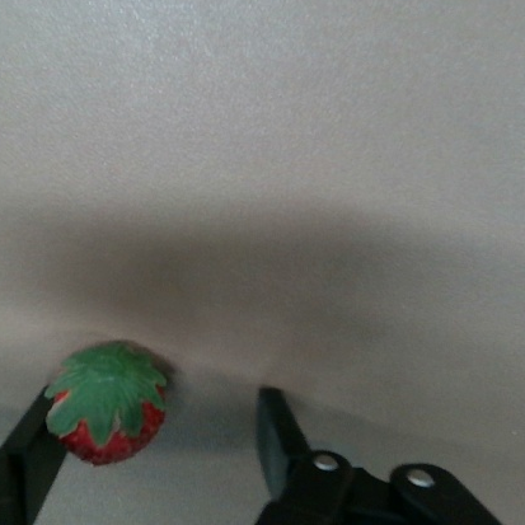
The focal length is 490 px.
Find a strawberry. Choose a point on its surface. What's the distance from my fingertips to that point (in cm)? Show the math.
Where the fingertips would meet: at (162, 411), depth ≈ 16.4 cm
Strawberry: at (108, 420), depth ≈ 12.4 cm
Ahead = object depth - fingertip depth = 12.4 - 16.4 = -4.0 cm
Right of the fingertips ≈ -1.1 cm
Down from the fingertips ≈ -1.3 cm
Distance = √(ahead² + right² + down²) = √((-4.0)² + (-1.1)² + (-1.3)²) = 4.3 cm
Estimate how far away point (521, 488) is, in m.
0.151
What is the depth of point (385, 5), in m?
0.128
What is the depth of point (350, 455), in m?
0.151
